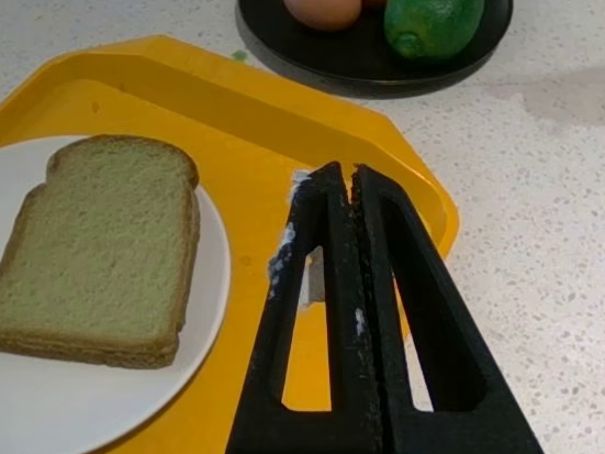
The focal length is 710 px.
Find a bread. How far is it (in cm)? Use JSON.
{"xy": [94, 247], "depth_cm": 38.7}
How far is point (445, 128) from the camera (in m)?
0.476
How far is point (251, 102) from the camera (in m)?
0.454
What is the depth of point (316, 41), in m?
0.517
